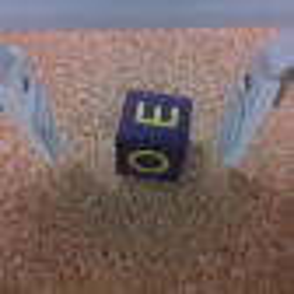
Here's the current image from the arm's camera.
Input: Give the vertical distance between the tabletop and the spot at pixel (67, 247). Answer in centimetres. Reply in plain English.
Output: Measured up from the tabletop, the spot at pixel (67, 247) is at 0.0 cm.
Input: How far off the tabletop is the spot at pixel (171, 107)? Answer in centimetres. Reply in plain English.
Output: Relative to the tabletop, the height of the spot at pixel (171, 107) is 3.5 cm.
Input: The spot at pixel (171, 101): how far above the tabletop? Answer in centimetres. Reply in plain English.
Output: Relative to the tabletop, the height of the spot at pixel (171, 101) is 3.5 cm.
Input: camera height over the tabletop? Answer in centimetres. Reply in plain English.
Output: The lens's height over the tabletop is 17.2 cm.
